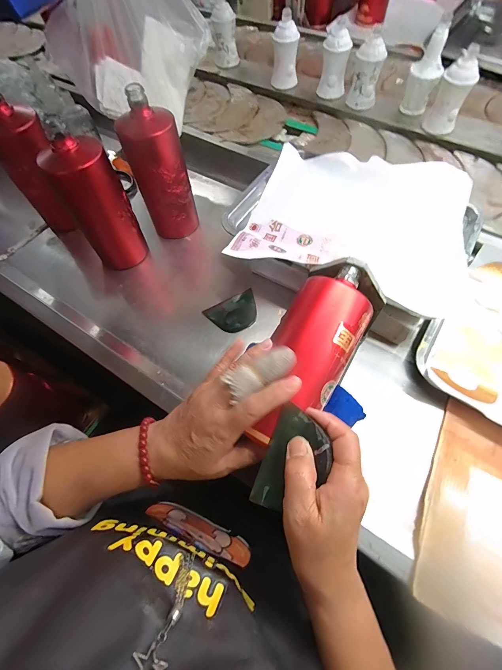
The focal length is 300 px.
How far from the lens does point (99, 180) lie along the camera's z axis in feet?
1.265

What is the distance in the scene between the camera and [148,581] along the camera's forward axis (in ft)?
0.669

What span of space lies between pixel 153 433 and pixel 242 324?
0.666 feet

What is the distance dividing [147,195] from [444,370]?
1.626 ft

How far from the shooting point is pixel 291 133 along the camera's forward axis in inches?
25.80

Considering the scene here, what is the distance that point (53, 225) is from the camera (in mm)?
544

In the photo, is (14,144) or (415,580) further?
(14,144)

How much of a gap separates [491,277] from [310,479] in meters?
0.453

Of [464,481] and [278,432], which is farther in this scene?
[464,481]

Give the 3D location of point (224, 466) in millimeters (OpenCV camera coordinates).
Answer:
(-24, 120, 270)

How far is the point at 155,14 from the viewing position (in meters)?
0.451

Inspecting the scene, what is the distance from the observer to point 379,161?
512 mm

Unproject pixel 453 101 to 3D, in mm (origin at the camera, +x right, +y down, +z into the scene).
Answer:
(374, -431, 546)

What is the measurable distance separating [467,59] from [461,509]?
0.697 m

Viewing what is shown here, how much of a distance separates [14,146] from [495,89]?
953mm

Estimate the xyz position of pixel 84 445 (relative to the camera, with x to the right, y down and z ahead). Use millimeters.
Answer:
(-166, 110, 295)

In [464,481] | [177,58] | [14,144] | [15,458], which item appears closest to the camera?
[15,458]

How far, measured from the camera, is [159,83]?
20.06 inches

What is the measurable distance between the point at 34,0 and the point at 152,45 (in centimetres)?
16.5

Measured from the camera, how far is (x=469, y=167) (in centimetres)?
55.9

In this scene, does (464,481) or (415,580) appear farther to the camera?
(464,481)

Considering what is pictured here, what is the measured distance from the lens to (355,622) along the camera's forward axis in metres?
0.211

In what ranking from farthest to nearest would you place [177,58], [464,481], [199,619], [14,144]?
[177,58] → [14,144] → [464,481] → [199,619]
